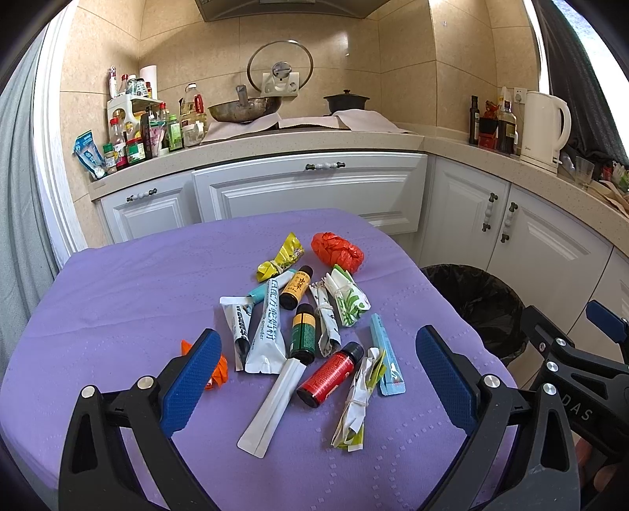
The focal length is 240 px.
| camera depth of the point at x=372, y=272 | 331mm |
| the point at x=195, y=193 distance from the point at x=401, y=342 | 654mm |
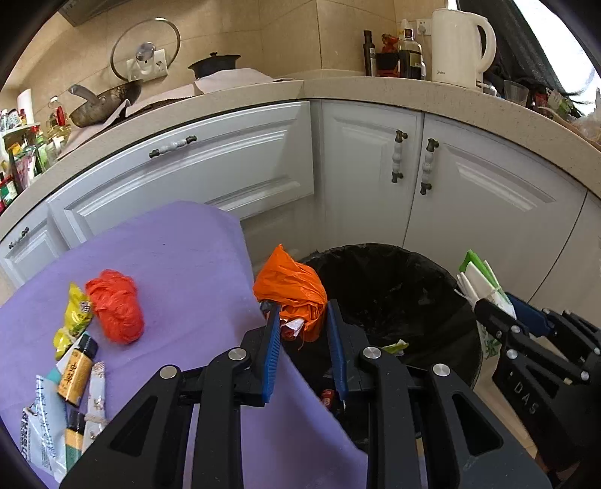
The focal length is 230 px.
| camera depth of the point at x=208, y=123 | 450mm |
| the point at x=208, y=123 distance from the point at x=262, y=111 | 143mm |
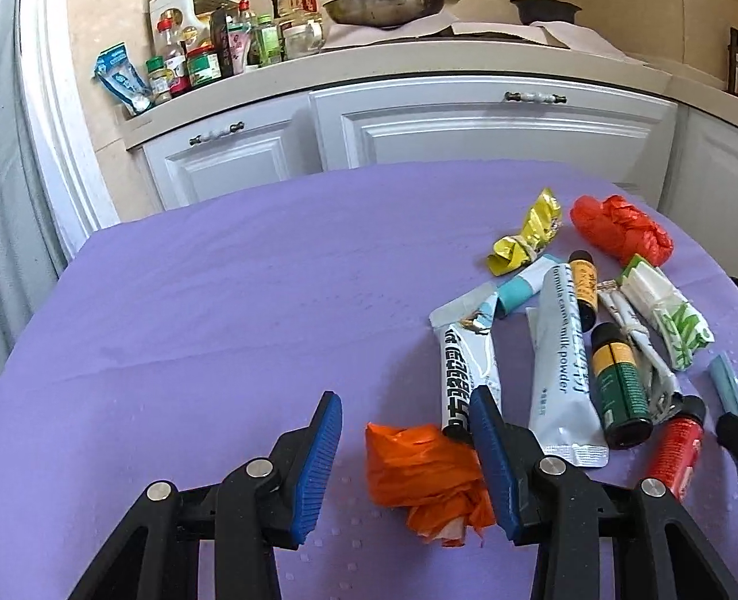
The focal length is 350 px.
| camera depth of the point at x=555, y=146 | 561mm |
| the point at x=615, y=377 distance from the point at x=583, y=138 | 621mm |
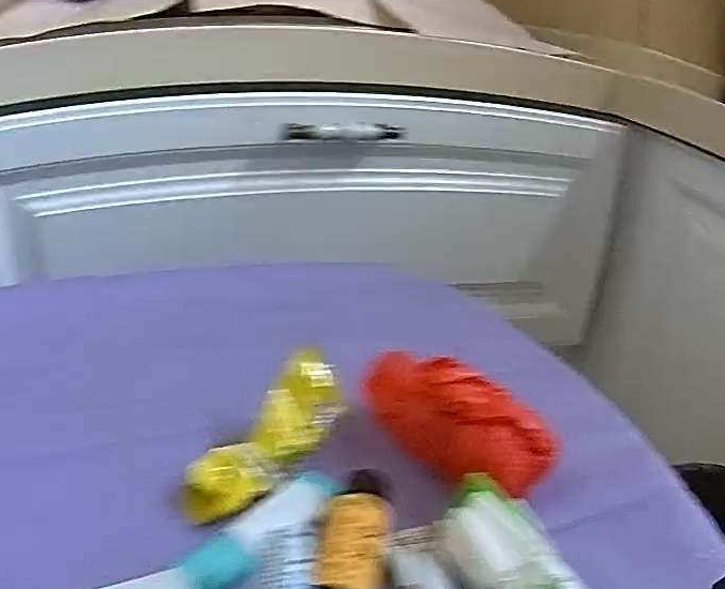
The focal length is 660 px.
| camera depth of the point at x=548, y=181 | 762mm |
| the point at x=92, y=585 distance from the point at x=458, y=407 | 150mm |
